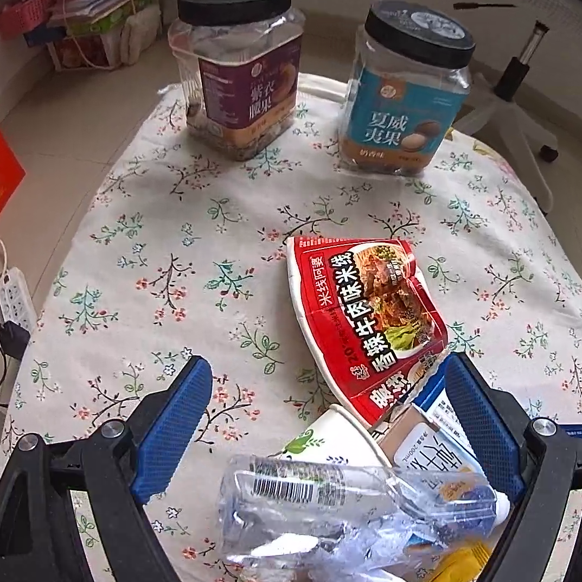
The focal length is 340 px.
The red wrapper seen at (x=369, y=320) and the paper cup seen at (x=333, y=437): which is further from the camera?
red wrapper
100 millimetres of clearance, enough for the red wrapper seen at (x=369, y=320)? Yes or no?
yes
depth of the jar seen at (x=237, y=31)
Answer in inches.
7.6
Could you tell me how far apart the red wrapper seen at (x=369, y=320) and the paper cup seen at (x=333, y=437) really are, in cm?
7.7
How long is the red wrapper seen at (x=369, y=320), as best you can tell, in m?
0.123
